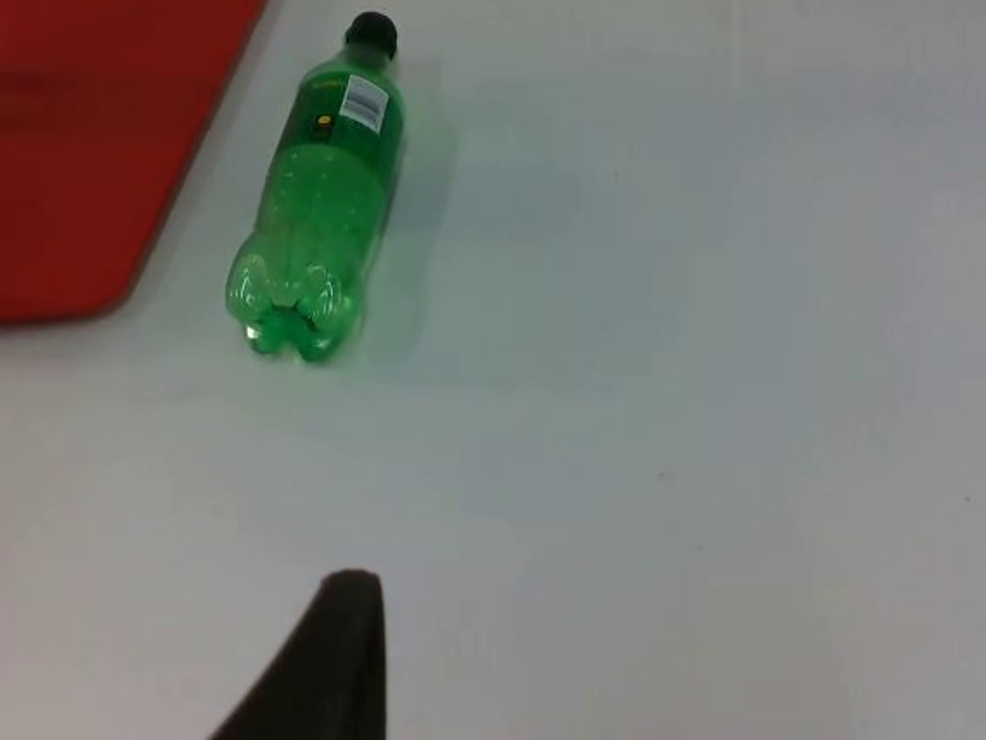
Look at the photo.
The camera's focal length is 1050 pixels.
Can I get the width of the bottle at column 298, row 271? A rough figure will do. 6 centimeters
Depth reading at the red tray? A rough figure will do. 70 centimeters, roughly.
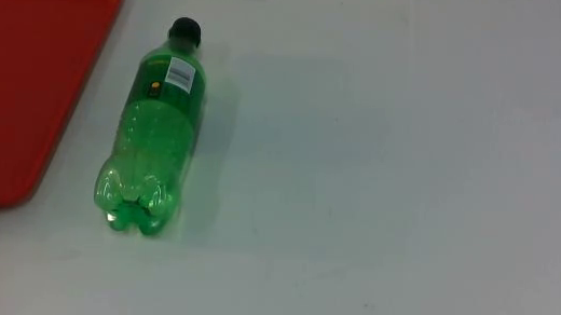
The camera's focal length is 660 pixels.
Can I get the width of the green bottle? A rough figure will do. 6 centimeters
Depth reading at the black cap? A rough figure will do. 62 centimeters, roughly.
